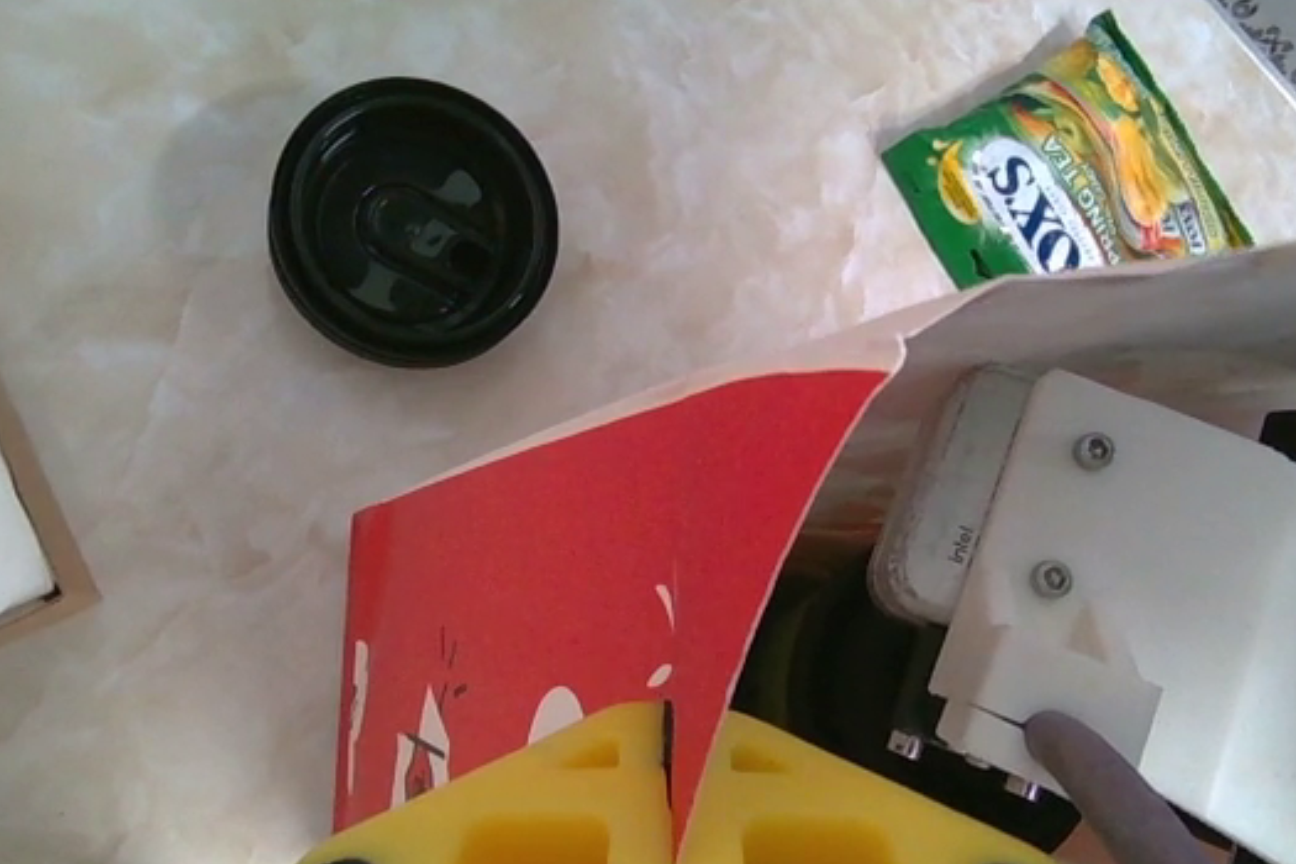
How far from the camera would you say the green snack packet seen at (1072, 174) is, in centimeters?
Around 42.5 cm.
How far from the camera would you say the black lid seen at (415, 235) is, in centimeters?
Around 31.9 cm.
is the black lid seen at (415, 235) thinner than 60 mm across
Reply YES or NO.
NO.
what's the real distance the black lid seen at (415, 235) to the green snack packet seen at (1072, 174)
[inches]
Around 11.2 in.
